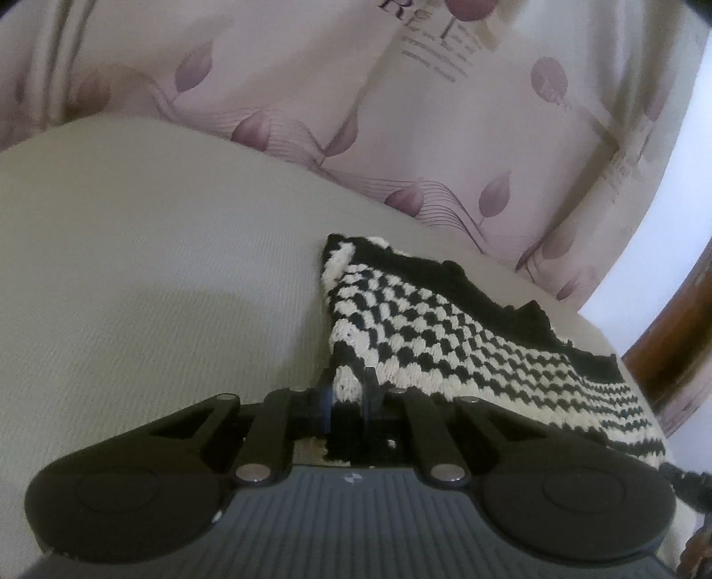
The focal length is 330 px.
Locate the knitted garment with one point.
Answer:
[445,330]

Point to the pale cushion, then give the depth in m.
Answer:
(156, 276), 0.184 m

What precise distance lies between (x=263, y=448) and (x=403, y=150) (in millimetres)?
438

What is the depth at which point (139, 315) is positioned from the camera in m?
0.158

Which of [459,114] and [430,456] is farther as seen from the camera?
[459,114]

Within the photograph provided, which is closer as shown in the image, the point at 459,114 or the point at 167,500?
the point at 167,500

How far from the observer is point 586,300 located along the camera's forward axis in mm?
648

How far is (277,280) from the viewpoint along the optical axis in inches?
9.38

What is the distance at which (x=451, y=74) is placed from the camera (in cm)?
34.0

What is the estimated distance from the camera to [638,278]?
626mm

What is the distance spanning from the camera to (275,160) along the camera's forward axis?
428mm

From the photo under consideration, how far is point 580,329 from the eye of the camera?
57.3cm

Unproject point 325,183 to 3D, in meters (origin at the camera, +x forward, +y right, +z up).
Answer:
(0.440, -0.042, 0.154)

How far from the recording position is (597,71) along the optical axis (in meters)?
0.336

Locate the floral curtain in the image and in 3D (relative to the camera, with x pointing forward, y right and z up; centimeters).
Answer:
[445,147], at (43.1, 13.1, 21.1)

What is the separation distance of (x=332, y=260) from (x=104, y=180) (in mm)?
230

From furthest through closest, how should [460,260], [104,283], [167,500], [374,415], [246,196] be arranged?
[460,260]
[246,196]
[104,283]
[374,415]
[167,500]

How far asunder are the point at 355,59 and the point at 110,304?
1.316 feet

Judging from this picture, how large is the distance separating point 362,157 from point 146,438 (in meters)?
0.437

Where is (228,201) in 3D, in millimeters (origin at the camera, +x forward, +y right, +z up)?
(292, -121, 89)
